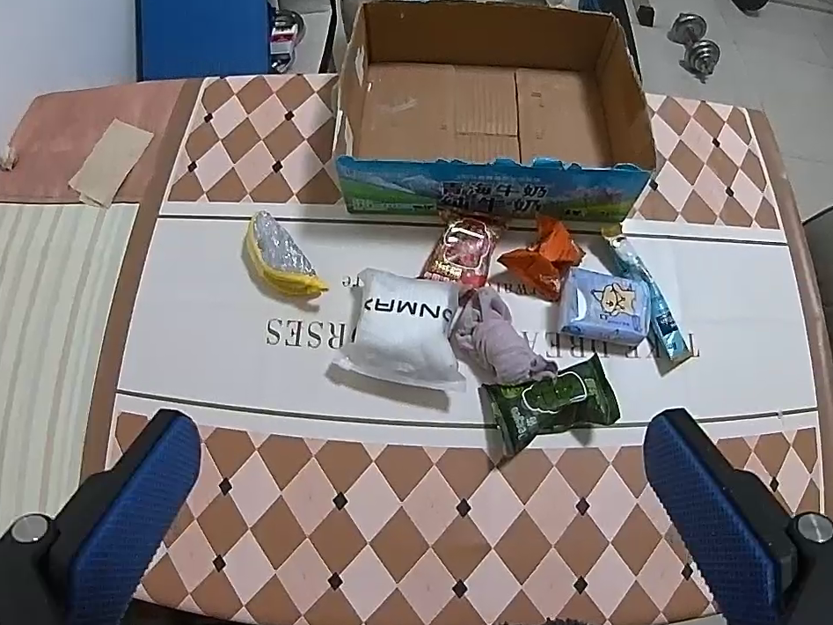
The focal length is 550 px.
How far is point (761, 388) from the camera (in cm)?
43.9
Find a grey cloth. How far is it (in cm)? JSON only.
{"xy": [495, 337], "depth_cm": 42.6}
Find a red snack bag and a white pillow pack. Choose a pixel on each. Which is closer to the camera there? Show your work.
Red snack bag: at (460, 250), depth ≈ 48.0 cm
White pillow pack: at (404, 330), depth ≈ 42.3 cm
Depths: 42.3 < 48.0
Closer to the camera: white pillow pack
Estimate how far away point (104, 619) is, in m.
0.06
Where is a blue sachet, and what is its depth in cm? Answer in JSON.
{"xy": [658, 302], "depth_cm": 46.4}
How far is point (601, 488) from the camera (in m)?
0.40
